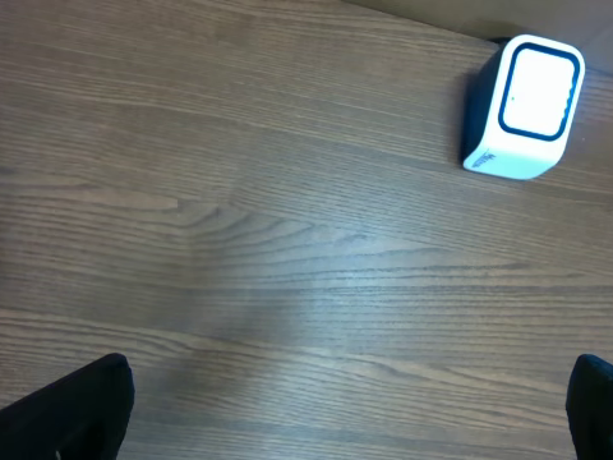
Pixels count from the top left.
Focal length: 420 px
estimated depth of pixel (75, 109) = 41.3 cm.
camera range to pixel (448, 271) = 42.7 cm.
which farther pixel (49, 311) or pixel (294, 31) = Pixel (294, 31).
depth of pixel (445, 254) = 42.9 cm.
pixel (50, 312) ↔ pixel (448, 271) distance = 37.9 cm.
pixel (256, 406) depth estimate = 38.9 cm.
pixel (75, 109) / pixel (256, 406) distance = 32.9 cm.
